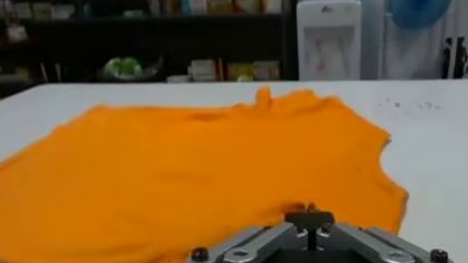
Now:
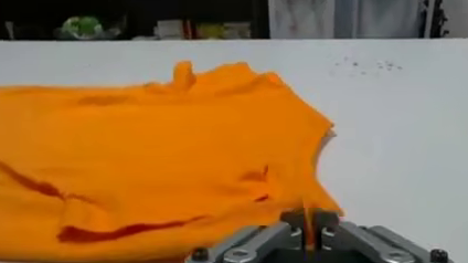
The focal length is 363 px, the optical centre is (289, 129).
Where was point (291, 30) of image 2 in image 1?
[319, 68]
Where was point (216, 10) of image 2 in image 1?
[247, 50]
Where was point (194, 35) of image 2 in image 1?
[225, 74]
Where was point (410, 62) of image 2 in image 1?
[445, 102]
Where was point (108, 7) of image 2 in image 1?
[146, 48]
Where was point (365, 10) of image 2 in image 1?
[389, 49]
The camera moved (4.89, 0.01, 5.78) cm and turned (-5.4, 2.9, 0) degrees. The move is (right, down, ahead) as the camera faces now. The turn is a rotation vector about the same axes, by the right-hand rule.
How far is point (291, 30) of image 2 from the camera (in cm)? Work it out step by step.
In image 1: (319, 68)
Lens distortion: small
Corrected for the turn = (319, 68) rotated by (5.4, -2.9, 0) degrees = (301, 32)
Shift in x = 301 - 291 = 10 px
Pixels from centre = 301 - 289 = 12 px
Depth = (focal length × move right - pixels from centre × move ahead) / shift = (363 × 4.89 - 12 × 5.78) / 10 = (1775.07 - 69.36) / 10 = 1705.71 / 10 = 170.6 cm
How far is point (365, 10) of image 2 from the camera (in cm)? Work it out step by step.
In image 1: (389, 49)
Lens distortion: small
Corrected for the turn = (389, 49) rotated by (5.4, -2.9, 0) degrees = (372, 14)
Shift in x = 372 - 365 = 7 px, too small to triangulate
Depth by eye ≈ 194.3 cm
